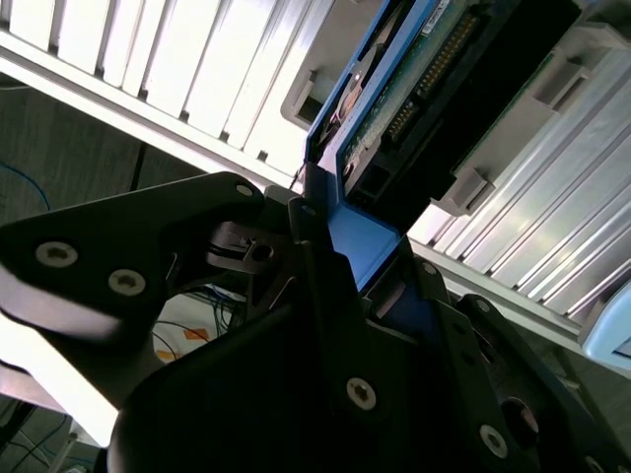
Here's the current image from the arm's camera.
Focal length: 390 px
Q1. what's the real distance the spot at pixel (x=439, y=87) to the disk located at (x=394, y=107)
Give it in cm. Answer in a sentence.
A1. The direct distance between the spot at pixel (x=439, y=87) and the disk located at (x=394, y=107) works out to 1.5 cm.

Q2. Let me know the depth of the disk located at (x=394, y=107). Give it in cm. Answer in a sentence.
A2. From the lens, the disk located at (x=394, y=107) is about 11.7 cm away.

Q3. Quick one: depth of the spot at pixel (x=17, y=389) (cm)? Answer in a sentence.
A3. Measured from the camera, the spot at pixel (x=17, y=389) is 8.0 cm away.

Q4. The spot at pixel (x=439, y=87) is how far from the camera (cm)? Answer in a sentence.
A4. From the look of it, the spot at pixel (x=439, y=87) is 10.6 cm from the camera.

Q5. depth of the spot at pixel (x=424, y=288)
Give it in cm. Answer in a sentence.
A5. In camera coordinates, the spot at pixel (x=424, y=288) has a depth of 11.3 cm.

Q6. depth from camera for the spot at pixel (x=116, y=88)
Give it in cm. Answer in a sentence.
A6. From the look of it, the spot at pixel (x=116, y=88) is 34.7 cm from the camera.

Q7. How far is the spot at pixel (x=425, y=275) from me, looking through this camera (cm)? Answer in a sentence.
A7. The z-distance from the camera to the spot at pixel (x=425, y=275) is 12.0 cm.

Q8. Need depth of the spot at pixel (x=98, y=228) from the camera. Give it in cm. Answer in a sentence.
A8. The spot at pixel (x=98, y=228) lies at roughly 7.5 cm from the camera.

